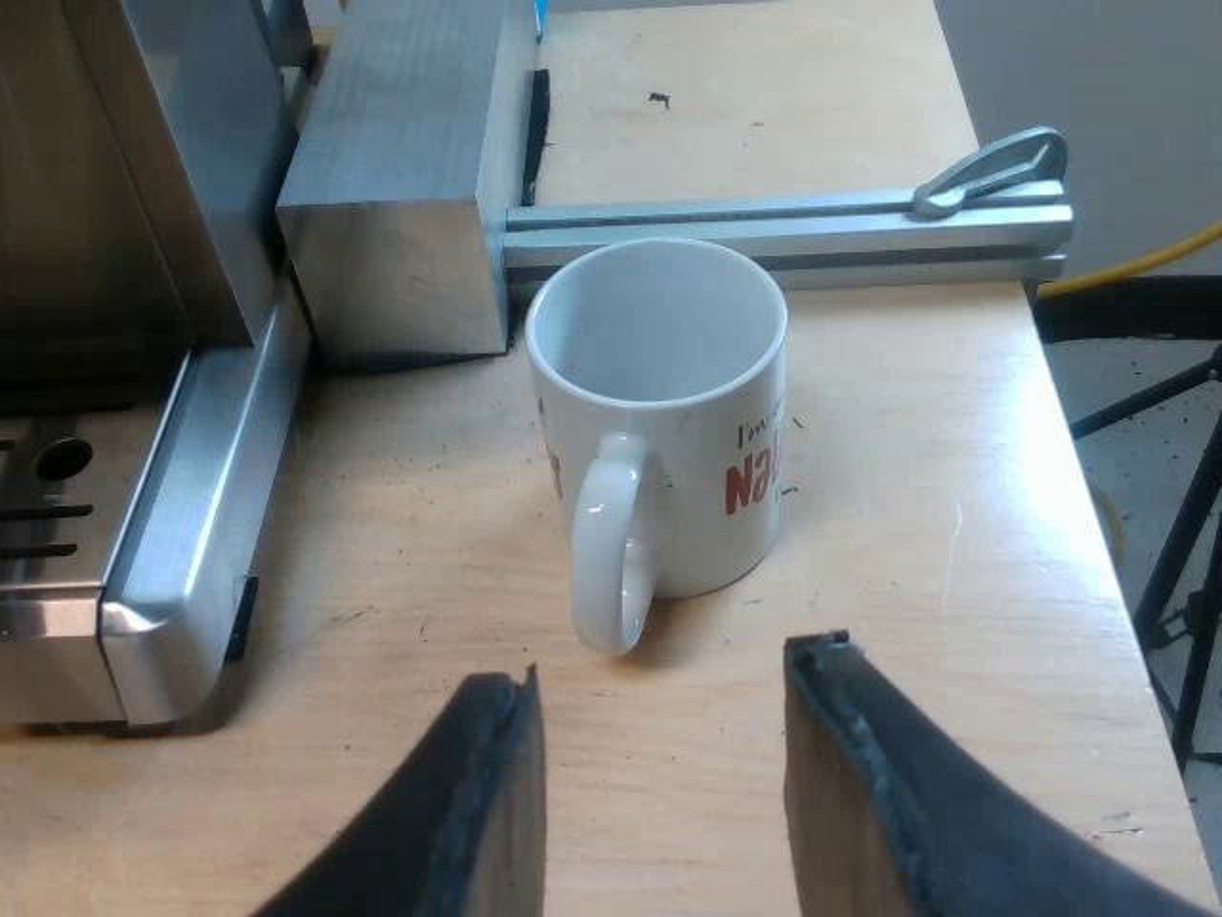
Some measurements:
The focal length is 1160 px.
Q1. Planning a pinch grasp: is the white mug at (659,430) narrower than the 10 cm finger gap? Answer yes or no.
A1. Yes

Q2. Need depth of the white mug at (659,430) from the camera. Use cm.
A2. Approx. 33.9 cm

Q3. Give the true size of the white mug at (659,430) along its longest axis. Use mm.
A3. Approx. 120 mm

